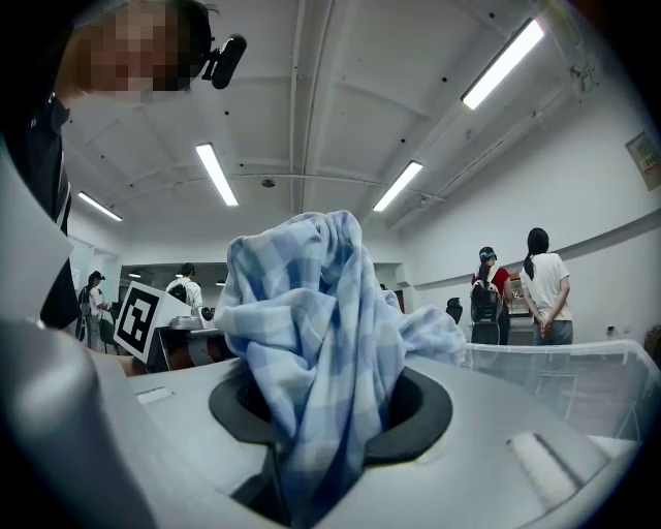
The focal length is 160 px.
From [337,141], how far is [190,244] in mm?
3462

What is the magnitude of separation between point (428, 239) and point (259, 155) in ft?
11.808

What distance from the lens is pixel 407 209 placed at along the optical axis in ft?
10.285

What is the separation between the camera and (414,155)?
68.90 inches

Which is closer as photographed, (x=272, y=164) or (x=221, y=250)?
(x=272, y=164)

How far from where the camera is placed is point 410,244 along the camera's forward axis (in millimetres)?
3633

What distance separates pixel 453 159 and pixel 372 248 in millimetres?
2438

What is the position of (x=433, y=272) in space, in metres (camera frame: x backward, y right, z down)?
(-2.981, 2.185, 0.106)

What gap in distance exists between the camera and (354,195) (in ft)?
10.125

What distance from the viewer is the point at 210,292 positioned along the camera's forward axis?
4.120 m

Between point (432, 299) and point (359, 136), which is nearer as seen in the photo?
point (359, 136)

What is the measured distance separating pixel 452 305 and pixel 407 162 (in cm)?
226.2

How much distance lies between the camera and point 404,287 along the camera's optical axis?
387.2 cm

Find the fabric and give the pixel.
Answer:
[310,310]

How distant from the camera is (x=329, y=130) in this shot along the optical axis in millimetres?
1697

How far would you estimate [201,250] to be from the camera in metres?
2.723

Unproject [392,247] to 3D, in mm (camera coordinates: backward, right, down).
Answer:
(-3810, 1590, -506)

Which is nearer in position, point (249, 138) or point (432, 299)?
point (249, 138)
